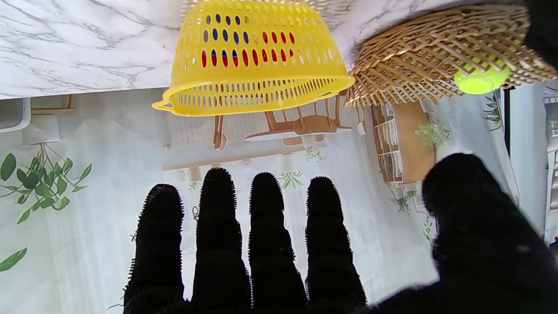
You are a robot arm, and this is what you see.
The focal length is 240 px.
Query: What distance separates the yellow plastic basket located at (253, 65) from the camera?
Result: 0.161 m
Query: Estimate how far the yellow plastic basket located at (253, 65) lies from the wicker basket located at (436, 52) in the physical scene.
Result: 0.197 m
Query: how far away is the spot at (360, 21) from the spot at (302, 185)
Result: 0.530 m
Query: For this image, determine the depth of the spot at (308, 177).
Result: 0.736 m
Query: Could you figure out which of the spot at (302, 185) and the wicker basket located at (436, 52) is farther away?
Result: the spot at (302, 185)
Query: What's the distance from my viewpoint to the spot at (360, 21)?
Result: 0.246 m
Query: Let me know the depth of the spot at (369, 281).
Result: 0.803 m
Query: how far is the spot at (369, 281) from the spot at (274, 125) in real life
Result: 0.615 m
